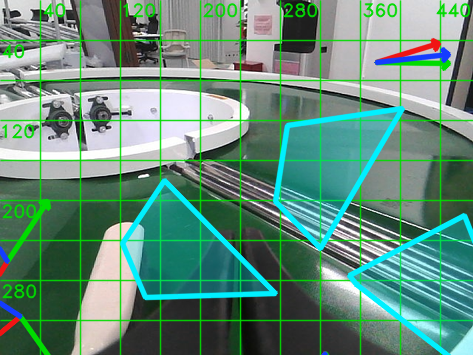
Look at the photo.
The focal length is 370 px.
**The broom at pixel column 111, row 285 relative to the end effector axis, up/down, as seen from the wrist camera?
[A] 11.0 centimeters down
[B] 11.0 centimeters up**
[A]

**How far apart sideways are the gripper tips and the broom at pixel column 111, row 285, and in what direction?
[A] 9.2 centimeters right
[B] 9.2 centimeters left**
[B]

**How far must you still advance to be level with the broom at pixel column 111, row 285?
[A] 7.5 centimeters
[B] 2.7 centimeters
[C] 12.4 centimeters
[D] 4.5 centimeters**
[C]

